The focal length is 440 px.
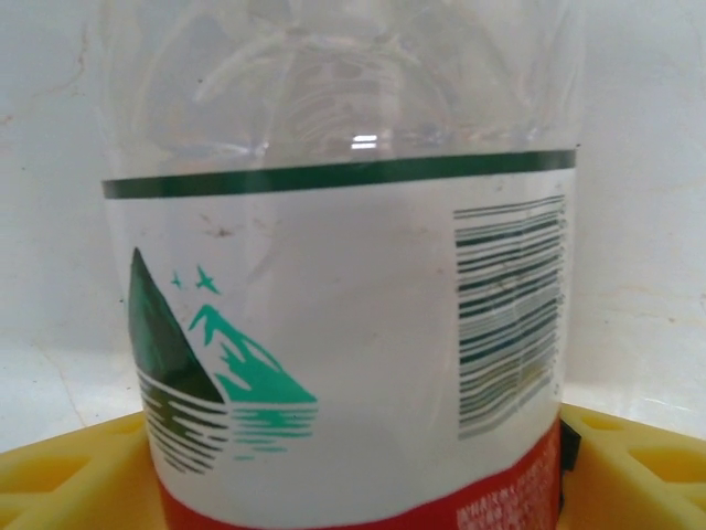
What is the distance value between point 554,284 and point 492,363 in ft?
0.147

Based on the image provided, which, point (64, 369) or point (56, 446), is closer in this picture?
point (56, 446)

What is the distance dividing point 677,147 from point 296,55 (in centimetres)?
8.3

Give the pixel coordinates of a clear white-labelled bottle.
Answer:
(343, 332)

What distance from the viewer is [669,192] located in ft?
0.304

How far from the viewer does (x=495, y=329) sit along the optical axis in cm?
6.2

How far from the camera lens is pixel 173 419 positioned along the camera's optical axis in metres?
0.058

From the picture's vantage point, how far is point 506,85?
90 millimetres

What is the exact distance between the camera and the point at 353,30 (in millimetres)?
89

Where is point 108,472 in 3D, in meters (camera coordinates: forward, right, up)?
(0.065, -0.037, -0.031)

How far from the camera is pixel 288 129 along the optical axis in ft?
0.299

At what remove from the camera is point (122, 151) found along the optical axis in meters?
0.099

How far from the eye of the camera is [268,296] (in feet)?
0.177

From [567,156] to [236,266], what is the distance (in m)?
0.075

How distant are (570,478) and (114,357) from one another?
0.109 m

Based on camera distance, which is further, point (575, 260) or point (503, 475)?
point (575, 260)

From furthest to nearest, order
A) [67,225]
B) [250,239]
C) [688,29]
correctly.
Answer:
[67,225] → [688,29] → [250,239]

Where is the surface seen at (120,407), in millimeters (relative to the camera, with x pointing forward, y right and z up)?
(116, -63, -39)
